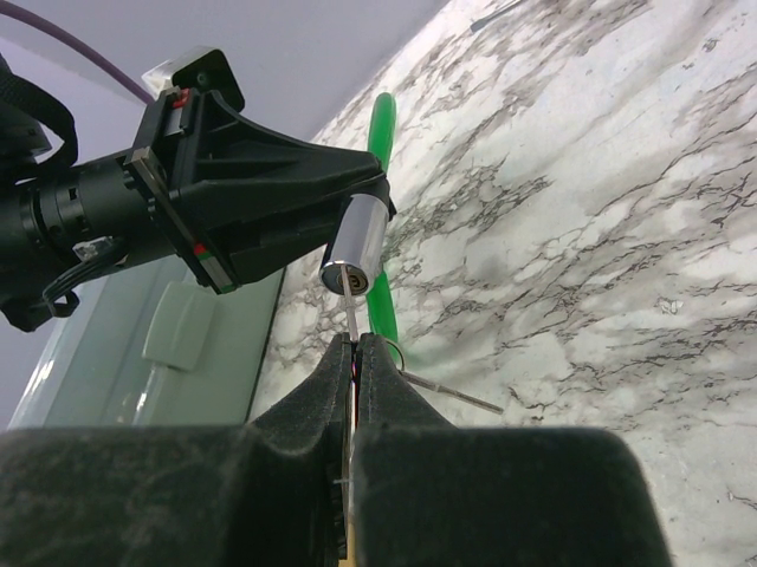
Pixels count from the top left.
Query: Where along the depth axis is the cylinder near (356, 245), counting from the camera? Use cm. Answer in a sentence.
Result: In camera coordinates, the cylinder near (356, 245) has a depth of 18.0 centimetres.
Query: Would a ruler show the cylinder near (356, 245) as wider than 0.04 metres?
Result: no
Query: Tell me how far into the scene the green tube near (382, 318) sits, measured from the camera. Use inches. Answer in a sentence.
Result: The green tube near (382, 318) is at a depth of 8.9 inches.
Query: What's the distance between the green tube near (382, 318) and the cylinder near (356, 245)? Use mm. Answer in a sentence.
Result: Taking depth into account, the green tube near (382, 318) and the cylinder near (356, 245) are 56 millimetres apart.
